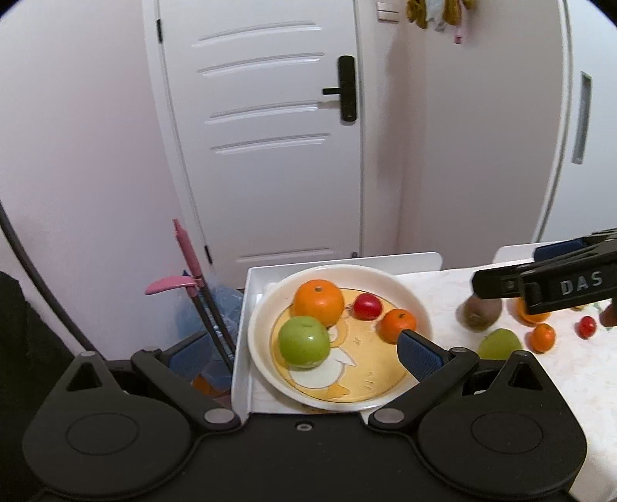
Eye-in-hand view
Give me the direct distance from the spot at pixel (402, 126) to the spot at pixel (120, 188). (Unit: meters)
1.094m
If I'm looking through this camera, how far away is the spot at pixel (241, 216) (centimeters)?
129.1cm
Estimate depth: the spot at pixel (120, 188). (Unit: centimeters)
73.6cm
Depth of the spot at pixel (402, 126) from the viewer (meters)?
1.064m
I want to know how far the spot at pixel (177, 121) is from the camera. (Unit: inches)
39.2in
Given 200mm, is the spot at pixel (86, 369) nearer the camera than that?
Yes
